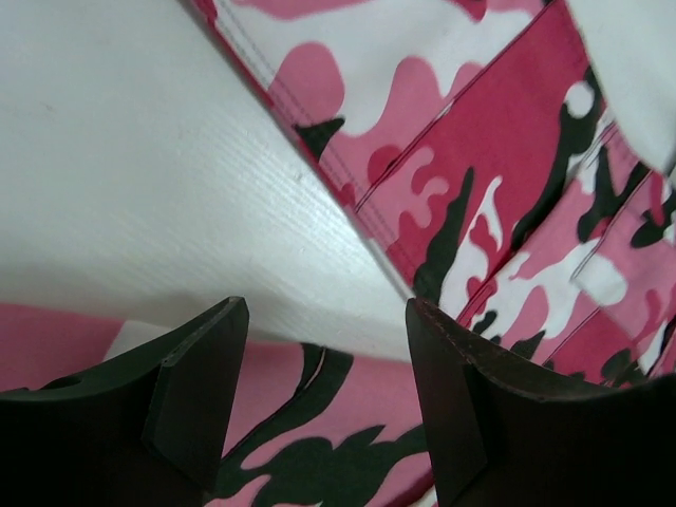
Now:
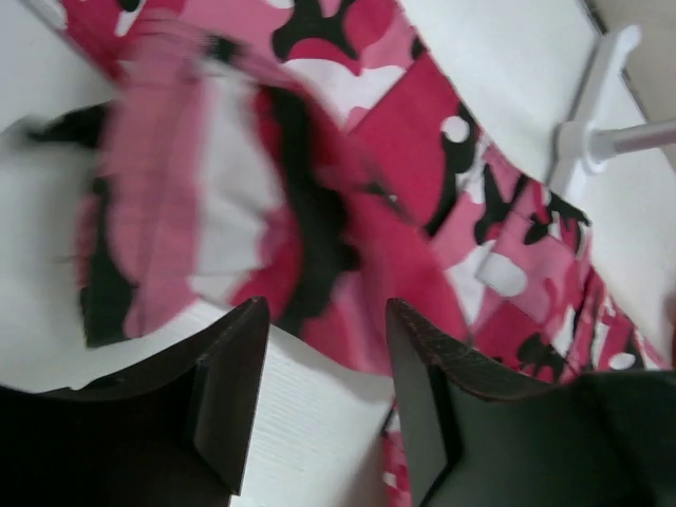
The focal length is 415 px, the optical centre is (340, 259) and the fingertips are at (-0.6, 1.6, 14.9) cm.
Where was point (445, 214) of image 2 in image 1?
[552, 204]
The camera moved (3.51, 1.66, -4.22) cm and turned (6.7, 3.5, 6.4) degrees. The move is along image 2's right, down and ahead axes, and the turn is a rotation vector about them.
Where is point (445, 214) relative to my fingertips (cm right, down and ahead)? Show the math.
In image 1: (552, 204)
Lens distortion: small
Without the rotation = (552, 204) rotated by (-6.7, -3.5, -6.4) degrees = (514, 233)
Parallax in x = 514 - 445 = 69 px
Pixels from centre = 514 - 340 = 174 px
Depth = (focal length · move right - pixels from centre · move ahead) / parallax = (415 · 3.51 - 174 · (-4.22)) / 69 = (1456.65 - (-734.28)) / 69 = 2190.93 / 69 = 31.8 cm
Right of the camera = (x - centre x) · depth / focal length = (445 - 340) · 31.8 / 415 = 8.0 cm
Down from the camera = (y - centre y) · depth / focal length = (214 - 259) · 31.8 / 415 = -3.4 cm
Offset = (right, down, depth) - fingertips = (8.0, -3.4, 31.8) - (-0.6, 1.6, 14.9) = (8.6, -5.0, 16.9) cm
Between the fingers? no
